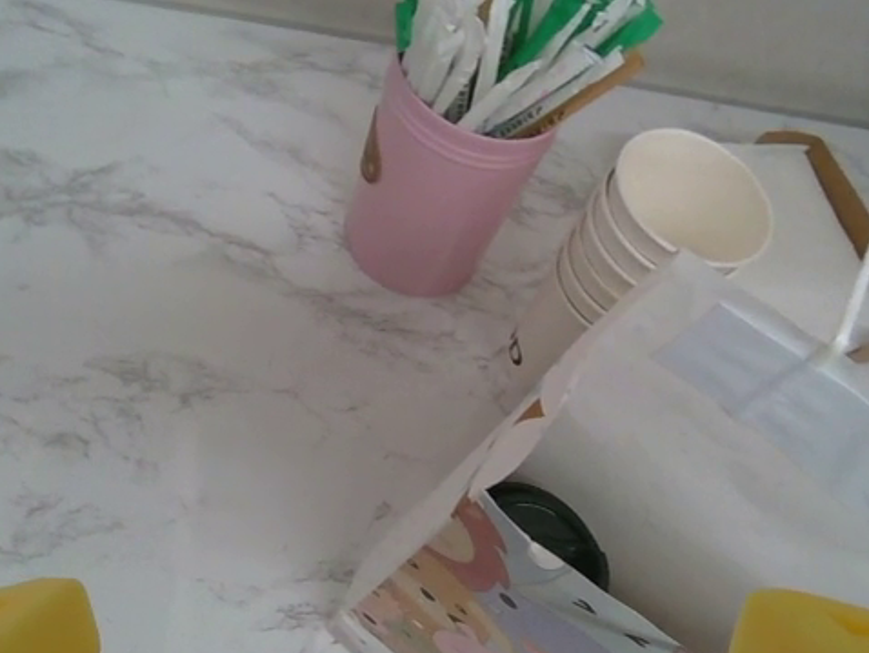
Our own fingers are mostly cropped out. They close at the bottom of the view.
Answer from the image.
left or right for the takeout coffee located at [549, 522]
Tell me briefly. The answer is right.
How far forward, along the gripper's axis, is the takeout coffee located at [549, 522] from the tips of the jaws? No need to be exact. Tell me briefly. About 19 centimeters.
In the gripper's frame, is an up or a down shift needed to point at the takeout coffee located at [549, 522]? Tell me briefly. Move the gripper down.
